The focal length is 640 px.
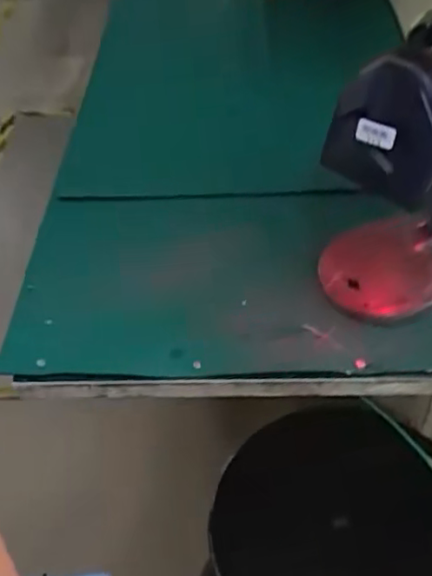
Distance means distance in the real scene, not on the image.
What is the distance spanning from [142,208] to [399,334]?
10.95 inches

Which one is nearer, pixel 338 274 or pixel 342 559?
pixel 338 274

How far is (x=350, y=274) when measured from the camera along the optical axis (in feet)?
1.78

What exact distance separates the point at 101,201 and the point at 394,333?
0.31 meters

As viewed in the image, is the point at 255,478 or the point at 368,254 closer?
the point at 368,254

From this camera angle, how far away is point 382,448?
784mm

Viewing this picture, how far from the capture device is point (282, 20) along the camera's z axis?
1.02m

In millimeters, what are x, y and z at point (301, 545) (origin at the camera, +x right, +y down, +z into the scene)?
(105, 318, 780)

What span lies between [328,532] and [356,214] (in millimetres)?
400

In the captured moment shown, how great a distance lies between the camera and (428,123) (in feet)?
1.22

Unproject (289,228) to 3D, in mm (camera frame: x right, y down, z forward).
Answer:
(69, -56, 610)

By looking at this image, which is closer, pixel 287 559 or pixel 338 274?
pixel 338 274

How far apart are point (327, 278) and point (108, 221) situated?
0.724 feet

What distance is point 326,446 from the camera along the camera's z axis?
809 mm

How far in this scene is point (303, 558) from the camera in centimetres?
77.5

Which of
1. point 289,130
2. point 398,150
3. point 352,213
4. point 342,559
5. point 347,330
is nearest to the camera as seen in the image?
point 398,150

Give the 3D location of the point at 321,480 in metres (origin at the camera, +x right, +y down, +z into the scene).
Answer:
(0.132, 0.243, 0.795)

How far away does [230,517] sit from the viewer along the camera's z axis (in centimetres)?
81.2

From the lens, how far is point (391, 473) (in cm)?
76.9

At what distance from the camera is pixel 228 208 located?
24.90 inches

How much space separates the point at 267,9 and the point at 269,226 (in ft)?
1.93

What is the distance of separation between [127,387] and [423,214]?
30.0cm

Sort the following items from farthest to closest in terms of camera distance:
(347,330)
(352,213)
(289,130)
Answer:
(289,130) → (352,213) → (347,330)
